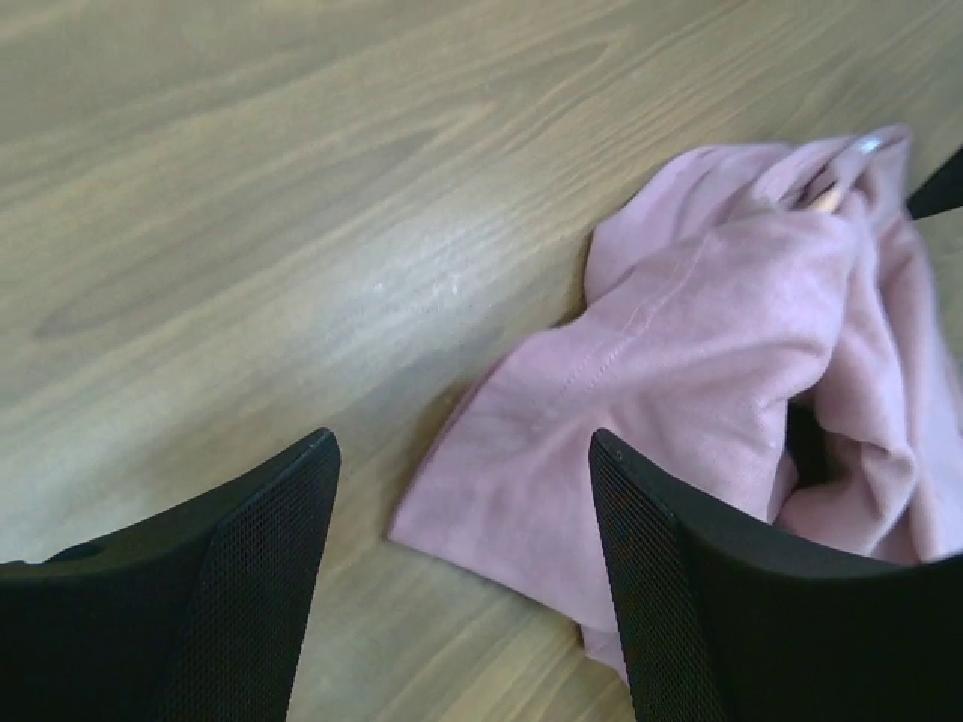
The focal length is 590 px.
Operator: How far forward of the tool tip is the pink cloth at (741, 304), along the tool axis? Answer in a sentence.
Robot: The approach-axis offset between the TCP and the pink cloth at (741, 304) is 4.5 cm.
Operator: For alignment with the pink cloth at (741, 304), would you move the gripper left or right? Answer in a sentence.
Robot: To center on the pink cloth at (741, 304), the arm must translate right.
